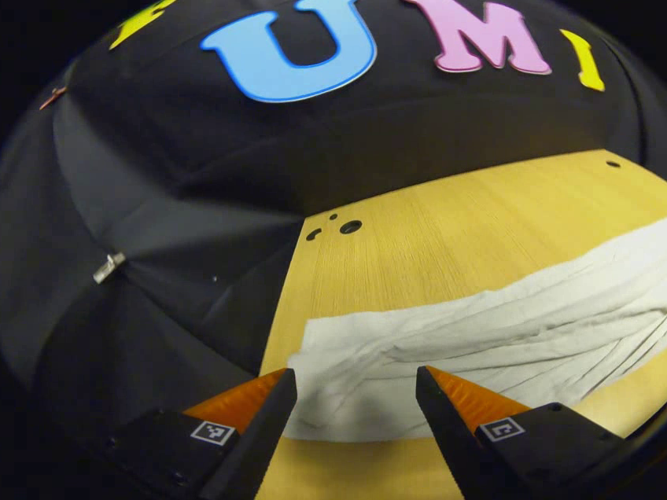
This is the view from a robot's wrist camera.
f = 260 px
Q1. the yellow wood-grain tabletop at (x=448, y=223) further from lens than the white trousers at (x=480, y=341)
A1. Yes

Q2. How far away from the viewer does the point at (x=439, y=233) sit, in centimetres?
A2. 41.0

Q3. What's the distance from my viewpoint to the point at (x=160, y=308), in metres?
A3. 0.480

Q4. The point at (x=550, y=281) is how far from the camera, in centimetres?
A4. 23.1

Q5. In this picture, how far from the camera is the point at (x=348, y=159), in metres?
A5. 0.526

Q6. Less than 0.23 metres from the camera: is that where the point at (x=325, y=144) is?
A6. No

